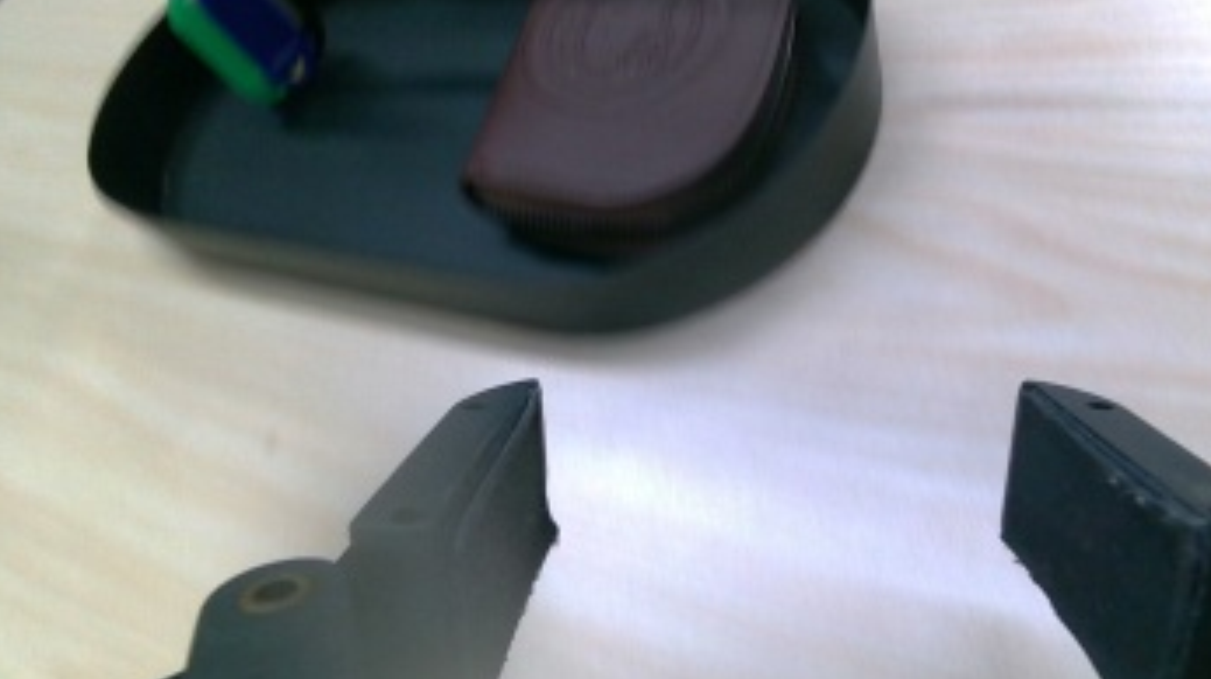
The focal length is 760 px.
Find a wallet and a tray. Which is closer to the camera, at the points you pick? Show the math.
Wallet: at (645, 75), depth: about 20.9 cm
Tray: at (740, 257), depth: about 18.8 cm
Compare the depths: 18.8 < 20.9
Answer: tray
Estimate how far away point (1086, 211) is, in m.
0.18
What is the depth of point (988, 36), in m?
0.21
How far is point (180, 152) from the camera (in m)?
0.31
